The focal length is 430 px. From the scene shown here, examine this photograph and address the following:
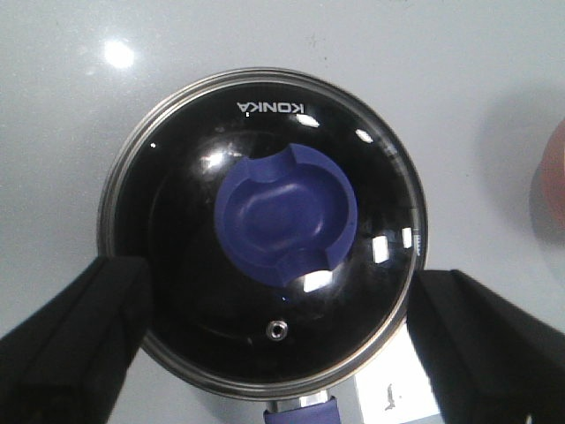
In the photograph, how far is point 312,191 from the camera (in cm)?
18.5

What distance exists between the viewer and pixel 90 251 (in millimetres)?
294

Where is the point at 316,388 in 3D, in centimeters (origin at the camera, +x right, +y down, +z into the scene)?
(1.7, 9.7, 21.8)

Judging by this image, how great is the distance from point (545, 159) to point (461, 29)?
12.5cm

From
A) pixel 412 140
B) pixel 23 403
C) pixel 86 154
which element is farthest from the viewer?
pixel 412 140

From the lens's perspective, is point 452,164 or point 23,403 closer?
point 23,403

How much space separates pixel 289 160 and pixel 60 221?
188 millimetres

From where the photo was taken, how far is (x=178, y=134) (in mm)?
220

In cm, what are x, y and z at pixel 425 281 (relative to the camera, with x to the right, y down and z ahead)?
(3.4, 2.1, 10.4)

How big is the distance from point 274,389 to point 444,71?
0.274 metres

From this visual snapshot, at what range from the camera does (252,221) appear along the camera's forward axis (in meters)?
0.176

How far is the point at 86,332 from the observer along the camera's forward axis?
0.272 ft

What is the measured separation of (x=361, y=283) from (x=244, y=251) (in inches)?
3.01

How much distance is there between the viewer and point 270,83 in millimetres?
232

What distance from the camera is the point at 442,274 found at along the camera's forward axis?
10.7 centimetres

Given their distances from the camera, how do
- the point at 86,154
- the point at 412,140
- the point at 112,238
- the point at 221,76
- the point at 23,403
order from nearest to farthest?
the point at 23,403 → the point at 112,238 → the point at 221,76 → the point at 86,154 → the point at 412,140

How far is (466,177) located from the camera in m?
0.341

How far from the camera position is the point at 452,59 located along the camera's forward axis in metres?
0.355

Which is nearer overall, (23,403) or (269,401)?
(23,403)

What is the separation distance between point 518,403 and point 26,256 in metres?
0.298

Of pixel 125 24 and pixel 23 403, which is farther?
pixel 125 24

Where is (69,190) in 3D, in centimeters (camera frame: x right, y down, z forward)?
(-14.5, -0.3, 29.7)

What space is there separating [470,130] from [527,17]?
118 mm
